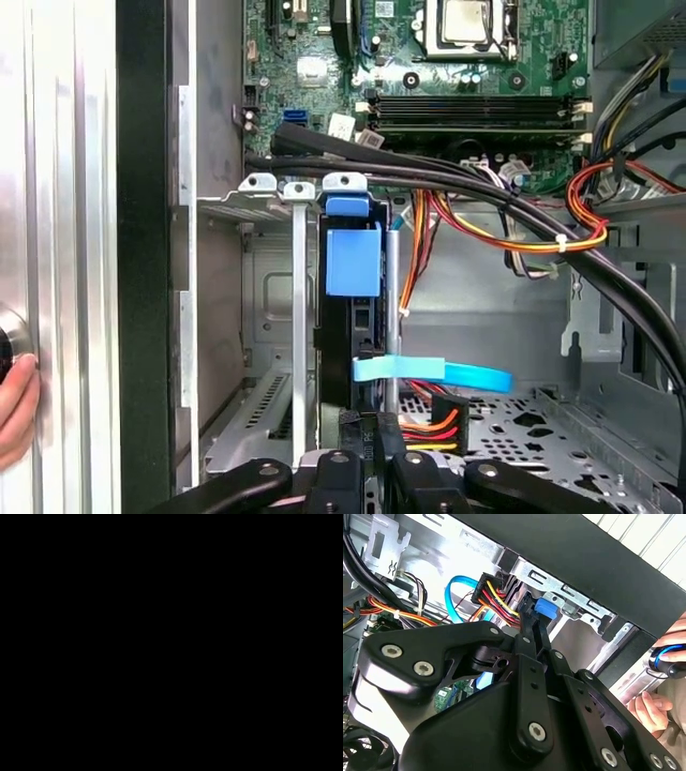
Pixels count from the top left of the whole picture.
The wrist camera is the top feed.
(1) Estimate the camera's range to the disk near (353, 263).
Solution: 16.6 cm
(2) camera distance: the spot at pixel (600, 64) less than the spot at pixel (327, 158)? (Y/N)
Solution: N
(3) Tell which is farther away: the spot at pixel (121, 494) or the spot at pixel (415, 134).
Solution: The spot at pixel (415, 134)
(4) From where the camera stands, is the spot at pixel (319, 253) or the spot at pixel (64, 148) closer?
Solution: The spot at pixel (319, 253)
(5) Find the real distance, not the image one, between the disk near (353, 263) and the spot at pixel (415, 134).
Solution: 14.2 cm
